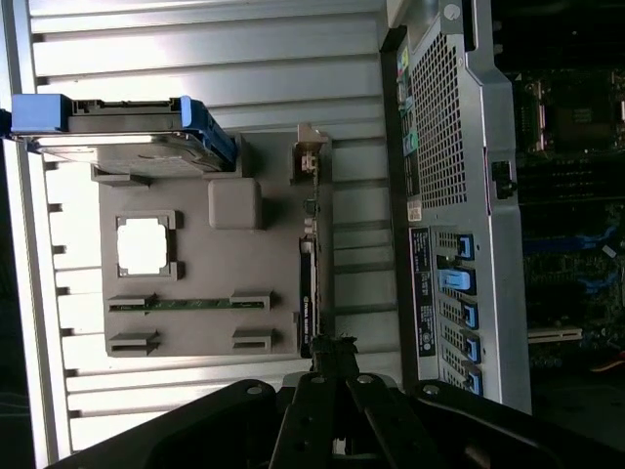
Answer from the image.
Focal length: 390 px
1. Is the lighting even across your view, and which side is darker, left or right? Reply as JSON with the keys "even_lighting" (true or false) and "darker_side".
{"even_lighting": false, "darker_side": "right"}
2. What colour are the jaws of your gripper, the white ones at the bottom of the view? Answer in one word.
Black
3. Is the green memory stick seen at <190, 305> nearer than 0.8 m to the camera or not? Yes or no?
yes
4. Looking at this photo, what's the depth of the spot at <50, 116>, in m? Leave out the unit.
0.204
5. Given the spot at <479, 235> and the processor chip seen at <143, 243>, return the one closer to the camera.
spot at <479, 235>
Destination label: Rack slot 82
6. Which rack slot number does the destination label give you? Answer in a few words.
Rack slot 82
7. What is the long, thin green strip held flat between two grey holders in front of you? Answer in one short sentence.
It is a computer memory stick.
